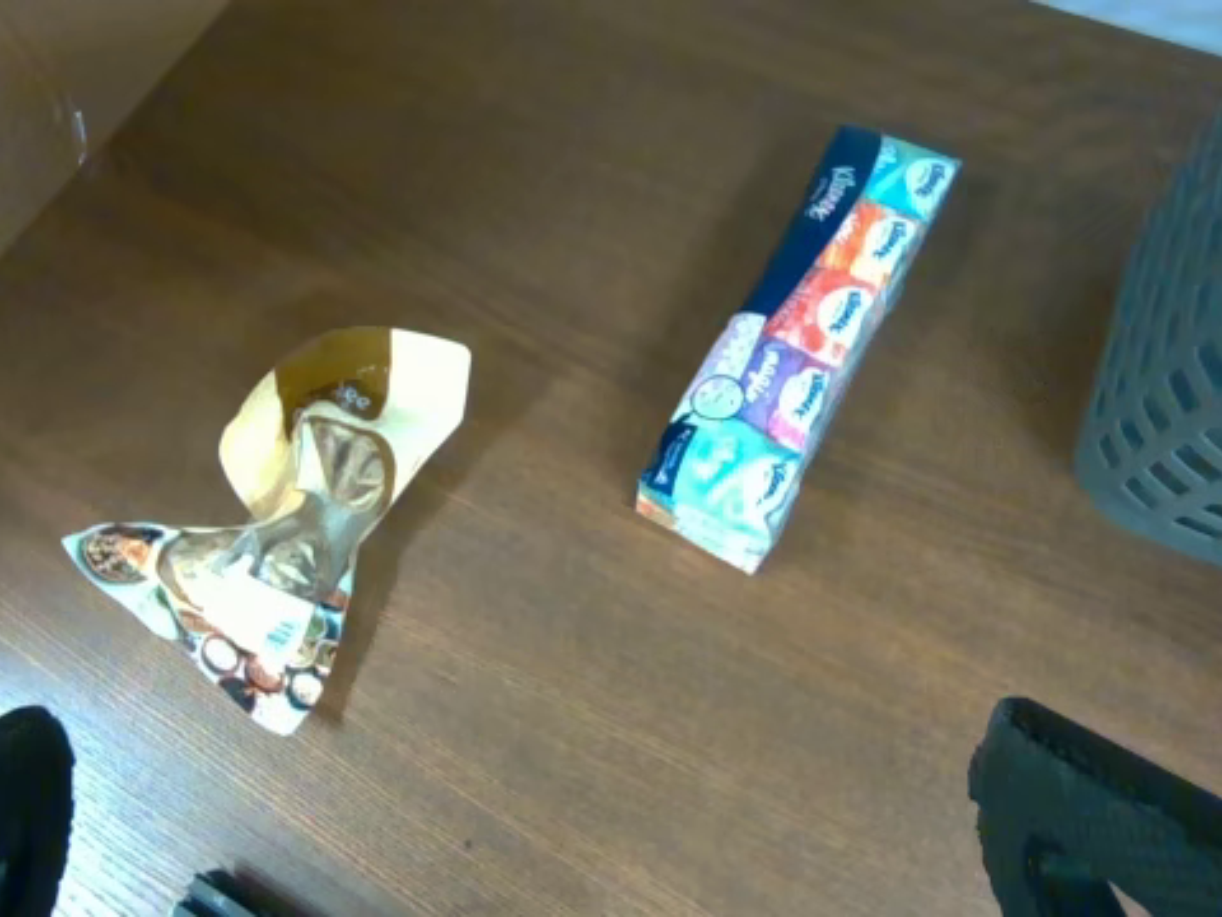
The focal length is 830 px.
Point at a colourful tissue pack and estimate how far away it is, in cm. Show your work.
Pixel: (721, 480)
Edges: (741, 311), (855, 368)
Apparent size = √((855 − 741)² + (368 − 311)²) = 127 px
True size ≈ 6.7 cm
Distance = focal length × true size ÷ apparent size = 830 × 6.7 ÷ 127 = 43.8 cm
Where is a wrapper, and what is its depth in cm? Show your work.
Pixel: (235, 589)
Edges: (173, 641), (429, 337)
Apparent size = √((429 − 173)² + (641 − 337)²) = 397 px
True size ≈ 20.0 cm
Distance = focal length × true size ÷ apparent size = 830 × 20.0 ÷ 397 = 41.8 cm
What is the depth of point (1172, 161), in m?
0.532
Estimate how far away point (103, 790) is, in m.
0.416
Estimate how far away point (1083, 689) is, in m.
0.413
